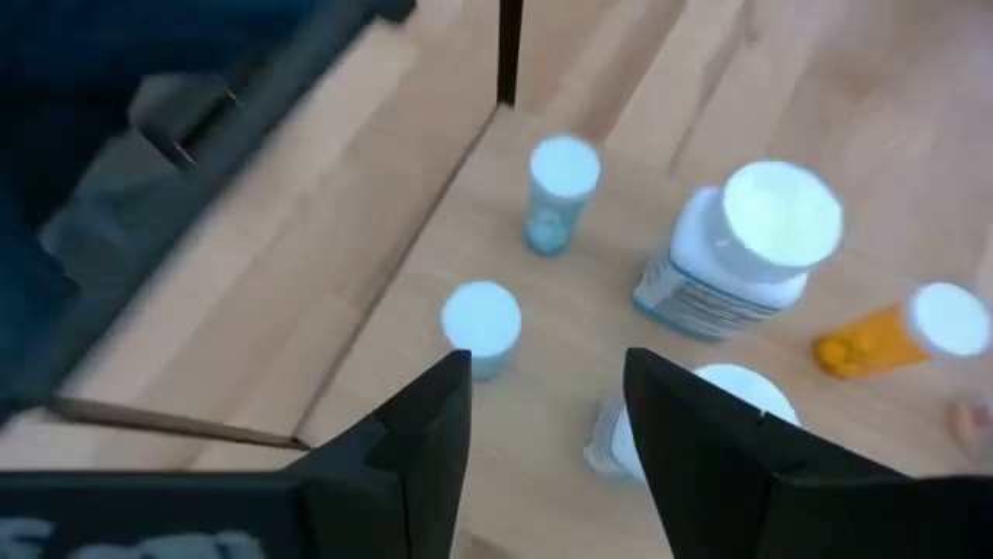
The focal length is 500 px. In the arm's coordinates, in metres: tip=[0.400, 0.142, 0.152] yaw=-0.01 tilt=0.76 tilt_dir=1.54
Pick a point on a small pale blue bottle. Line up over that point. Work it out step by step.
Small pale blue bottle: pixel (563, 156)
Where the gripper would land: (519, 431)
Error right in the picture: about 0.015 m
Error up in the picture: about 0.095 m
Picture right, in the arm's axes = (cos(yaw), sin(yaw)) = (cos(-0.01), sin(-0.01)) = (1.000, -0.010)
Picture up, in the arm's axes = (-sin(yaw), cos(yaw)) = (0.010, 1.000)
Move = error right * picture right + error up * picture up = 0.015 * (1.000, -0.010) + 0.095 * (0.010, 1.000) = (0.016, 0.095) m
New position = tip + move = (0.400, 0.142) + (0.016, 0.095) = (0.416, 0.237) m
Length of the move = sqrt(0.016^2 + 0.095^2) = 0.096 m
Lined up before moving (within 0.02 m)? 0.096 >= 0.02, so no
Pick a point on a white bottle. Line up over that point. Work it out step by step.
White bottle: pixel (756, 232)
Where the gripper would land: (519, 431)
Error right in the picture: about 0.071 m
Error up in the picture: about 0.052 m
Picture right, in the arm's axes = (cos(yaw), sin(yaw)) = (cos(-0.01), sin(-0.01)) = (1.000, -0.010)
Picture up, in the arm's axes = (-sin(yaw), cos(yaw)) = (0.010, 1.000)
Move = error right * picture right + error up * picture up = 0.071 * (1.000, -0.010) + 0.052 * (0.010, 1.000) = (0.072, 0.051) m
New position = tip + move = (0.400, 0.142) + (0.072, 0.051) = (0.472, 0.193) m
Length of the move = sqrt(0.072^2 + 0.051^2) = 0.088 m
Lined up before moving (within 0.02 m)? 0.088 >= 0.02, so no
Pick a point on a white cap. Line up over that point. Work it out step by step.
White cap: pixel (947, 311)
Where the gripper would land: (519, 431)
Error right in the picture: about 0.148 m
Error up in the picture: about 0.034 m
Picture right, in the arm's axes = (cos(yaw), sin(yaw)) = (cos(-0.01), sin(-0.01)) = (1.000, -0.010)
Picture up, in the arm's axes = (-sin(yaw), cos(yaw)) = (0.010, 1.000)
Move = error right * picture right + error up * picture up = 0.148 * (1.000, -0.010) + 0.034 * (0.010, 1.000) = (0.148, 0.033) m
New position = tip + move = (0.400, 0.142) + (0.148, 0.033) = (0.548, 0.175) m
Length of the move = sqrt(0.148^2 + 0.033^2) = 0.152 m
Lined up before moving (within 0.02 m)? 0.152 >= 0.02, so no
